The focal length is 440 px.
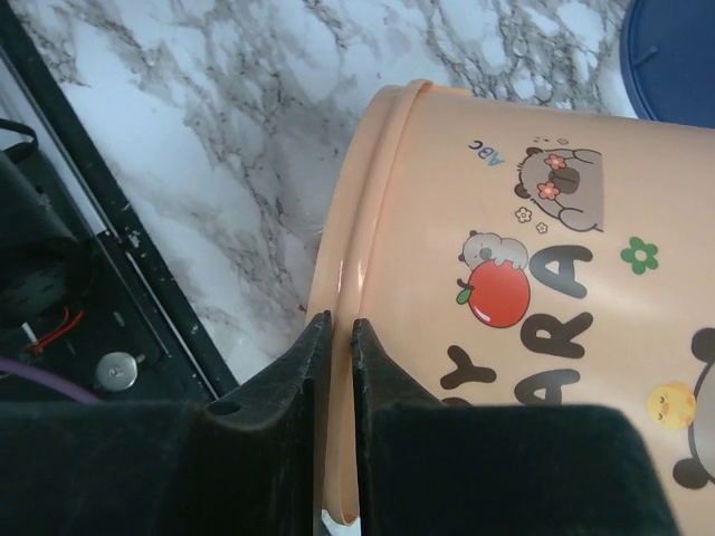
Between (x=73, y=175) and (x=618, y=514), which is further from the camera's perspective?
(x=73, y=175)

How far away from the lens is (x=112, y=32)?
36.0 centimetres

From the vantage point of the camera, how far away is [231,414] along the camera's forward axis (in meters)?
0.071

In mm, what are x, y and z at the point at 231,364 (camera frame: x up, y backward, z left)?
(-75, -350, 103)

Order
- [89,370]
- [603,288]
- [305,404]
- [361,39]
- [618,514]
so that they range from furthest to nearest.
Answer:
[361,39], [89,370], [603,288], [305,404], [618,514]

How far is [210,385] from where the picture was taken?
13.68 inches

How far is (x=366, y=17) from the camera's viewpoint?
39.5 centimetres

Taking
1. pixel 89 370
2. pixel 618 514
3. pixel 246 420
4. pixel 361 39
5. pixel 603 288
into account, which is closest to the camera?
pixel 618 514

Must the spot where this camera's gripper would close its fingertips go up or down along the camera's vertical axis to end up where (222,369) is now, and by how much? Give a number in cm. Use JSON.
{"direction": "down", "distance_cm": 5.9}

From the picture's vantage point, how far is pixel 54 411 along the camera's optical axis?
0.035 metres

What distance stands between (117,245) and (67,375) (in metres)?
0.105

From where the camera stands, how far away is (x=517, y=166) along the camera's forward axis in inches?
6.49

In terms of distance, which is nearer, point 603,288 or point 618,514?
point 618,514

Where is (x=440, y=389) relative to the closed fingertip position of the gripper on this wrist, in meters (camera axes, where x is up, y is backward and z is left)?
(-0.022, -0.003, -0.034)

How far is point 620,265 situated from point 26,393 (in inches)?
15.46

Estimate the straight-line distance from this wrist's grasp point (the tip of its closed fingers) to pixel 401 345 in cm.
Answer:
2.1

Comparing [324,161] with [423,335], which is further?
[324,161]

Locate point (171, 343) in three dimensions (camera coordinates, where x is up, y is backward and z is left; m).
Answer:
(-0.057, -0.344, 0.150)

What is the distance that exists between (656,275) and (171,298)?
12.77 inches

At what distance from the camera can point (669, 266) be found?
5.80 inches

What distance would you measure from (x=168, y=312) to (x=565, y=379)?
301 millimetres

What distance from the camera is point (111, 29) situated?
0.360m

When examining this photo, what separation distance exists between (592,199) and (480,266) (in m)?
0.049

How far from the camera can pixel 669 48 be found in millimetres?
389

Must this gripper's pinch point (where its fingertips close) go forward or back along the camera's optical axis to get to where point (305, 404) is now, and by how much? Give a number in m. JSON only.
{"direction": "back", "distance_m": 0.053}

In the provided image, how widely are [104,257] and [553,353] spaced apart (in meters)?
0.332

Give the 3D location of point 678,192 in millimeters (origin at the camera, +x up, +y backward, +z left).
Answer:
(29, -157, -116)
